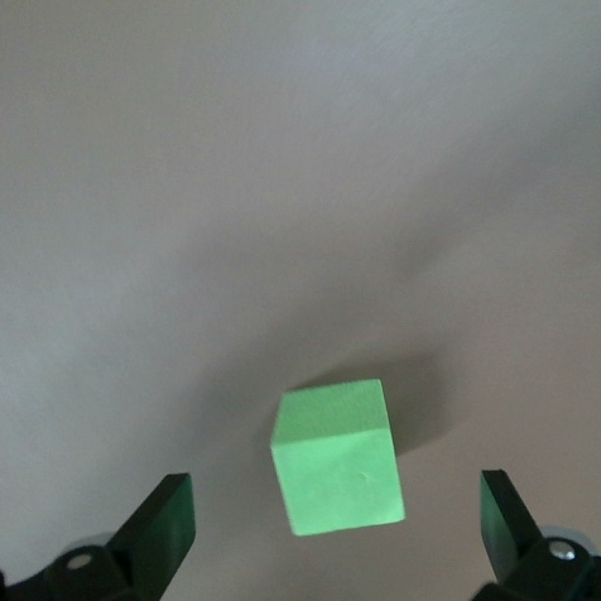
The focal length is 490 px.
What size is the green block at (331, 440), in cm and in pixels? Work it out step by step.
Physical size ≈ 7.7 cm
Opposite edges: (322, 386), (346, 529)
Size in pixels = √((346 - 322)² + (529 - 386)²) = 145 px
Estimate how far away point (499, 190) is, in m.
0.260
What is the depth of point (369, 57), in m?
0.238
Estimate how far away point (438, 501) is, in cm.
31.7
